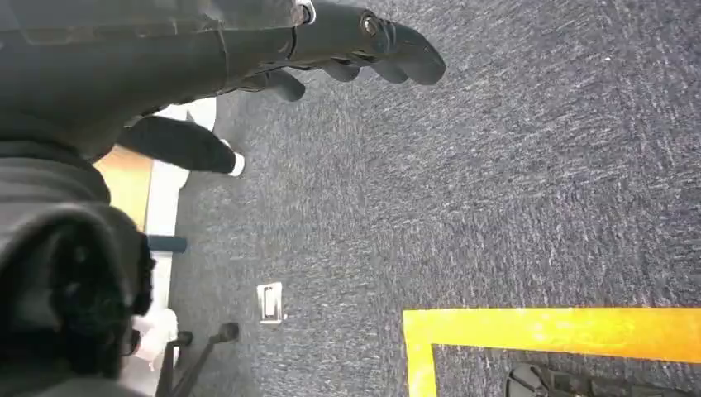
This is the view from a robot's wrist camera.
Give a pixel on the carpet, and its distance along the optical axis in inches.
<513, 165>, 20 inches

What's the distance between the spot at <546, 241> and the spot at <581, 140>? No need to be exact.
6 inches.

